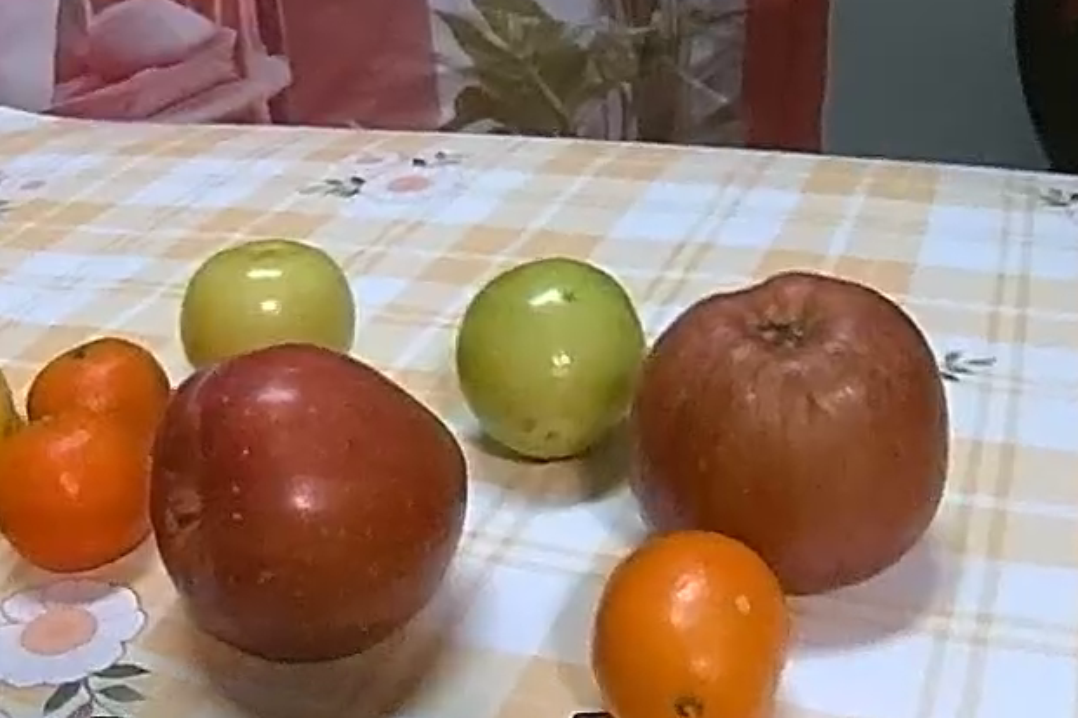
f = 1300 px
Query: Turning the picture a quarter turn clockwise, is the orange at x=694, y=607 then above or below the red apple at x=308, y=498?
Result: below
Query: Which side of the frame should the arm head for if it wants to avoid the red apple: left or right?
Result: right
Query: A scanner reads this picture one horizontal line at a time, beginning with the bottom line. Which of the red apple or the orange at x=694, y=607 does it reach first?
Result: the orange
